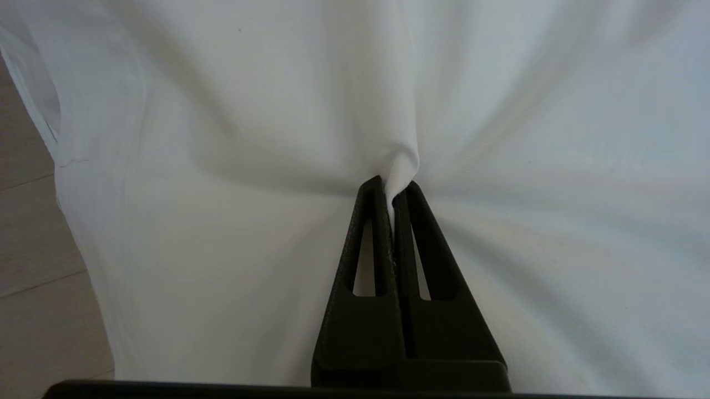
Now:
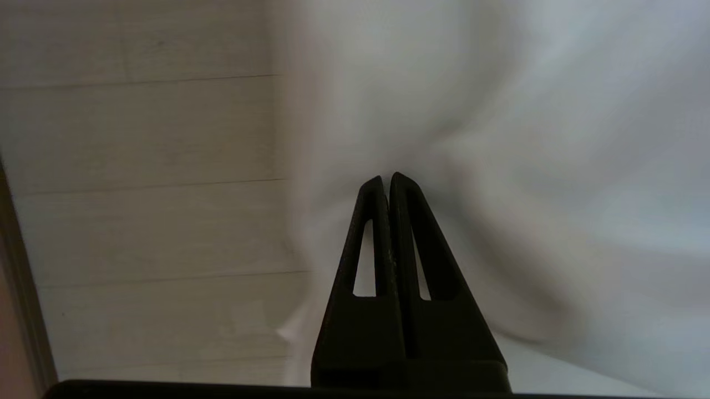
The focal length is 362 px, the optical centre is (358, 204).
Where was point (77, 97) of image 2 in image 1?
[36, 296]
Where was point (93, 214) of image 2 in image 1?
out of view
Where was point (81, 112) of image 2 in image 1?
[41, 310]
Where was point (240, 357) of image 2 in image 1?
out of view
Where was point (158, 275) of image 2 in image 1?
out of view
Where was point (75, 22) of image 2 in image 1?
[28, 229]
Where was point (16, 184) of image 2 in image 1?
out of view
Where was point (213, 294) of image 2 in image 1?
out of view
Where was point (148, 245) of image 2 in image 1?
out of view
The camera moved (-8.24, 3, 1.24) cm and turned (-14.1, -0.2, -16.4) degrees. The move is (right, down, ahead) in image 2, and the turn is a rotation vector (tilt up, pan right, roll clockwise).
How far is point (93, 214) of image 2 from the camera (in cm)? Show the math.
In image 1: out of view, so can't triangulate
Depth by eye ≈ 69.8 cm
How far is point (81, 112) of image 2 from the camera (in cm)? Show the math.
In image 1: (41, 310)
Lens distortion: small
Corrected for the turn = (41, 310) rotated by (14.1, 0.2, 16.4) degrees = (42, 128)
Disparity in x = 42 − 81 = -39 px
Pixels from centre = 42 − 358 = -316 px
Depth = (focal length × move right − pixels from centre × move ahead) ÷ disparity = (362 × (-8.24) − (-316) × 1.24) ÷ (-39) = (-2982.88 − (-391.84)) ÷ (-39) = -2591.04 ÷ (-39) = 66.4 cm
